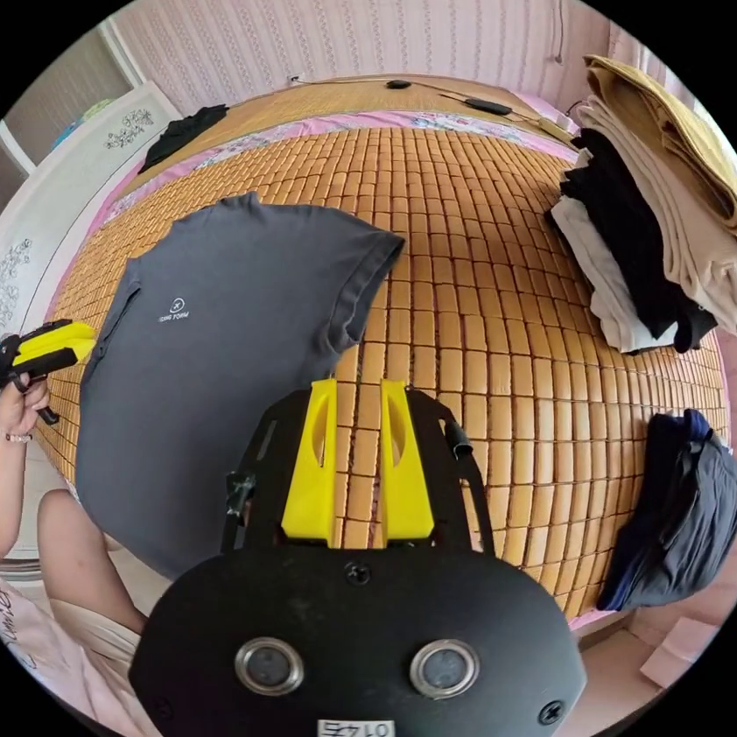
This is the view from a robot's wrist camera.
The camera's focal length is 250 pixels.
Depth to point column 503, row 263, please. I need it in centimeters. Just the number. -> 25.0
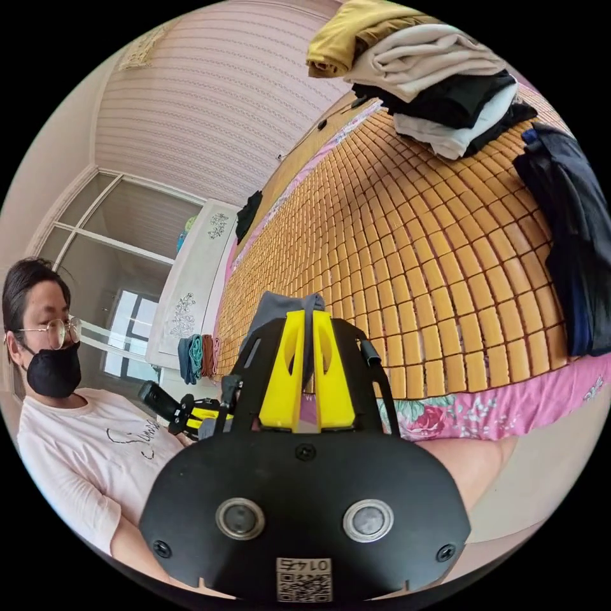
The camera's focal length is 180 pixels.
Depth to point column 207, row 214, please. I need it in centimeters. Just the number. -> 160.2
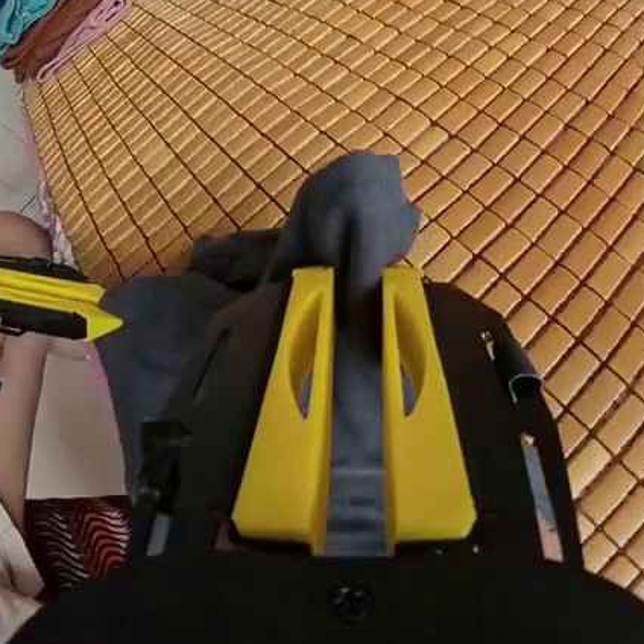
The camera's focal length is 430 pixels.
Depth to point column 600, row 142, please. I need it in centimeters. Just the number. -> 29.1
